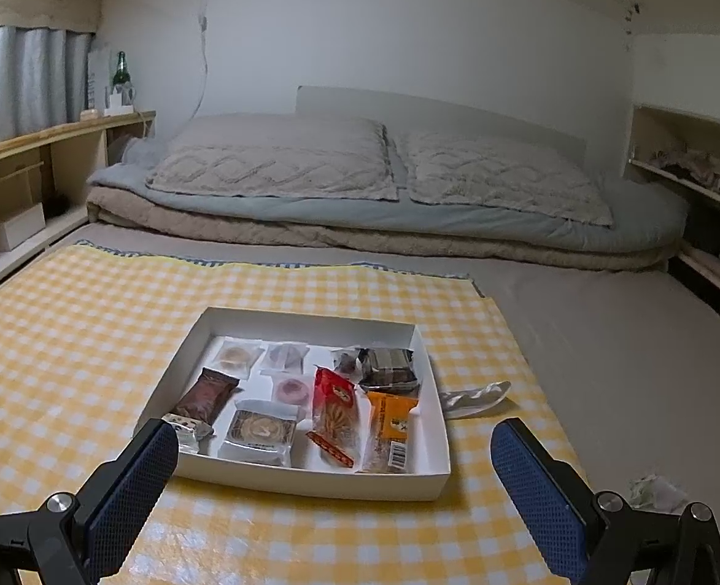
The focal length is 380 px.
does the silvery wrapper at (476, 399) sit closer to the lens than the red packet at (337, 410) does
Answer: no
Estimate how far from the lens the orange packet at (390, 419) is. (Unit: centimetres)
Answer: The camera is 40cm from the orange packet at (390, 419).
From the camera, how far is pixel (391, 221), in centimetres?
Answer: Approximately 95cm.
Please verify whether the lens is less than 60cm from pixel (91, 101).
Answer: no
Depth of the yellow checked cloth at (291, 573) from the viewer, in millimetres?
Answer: Maybe 252mm.
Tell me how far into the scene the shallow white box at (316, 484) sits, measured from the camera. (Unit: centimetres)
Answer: It's about 31cm away.
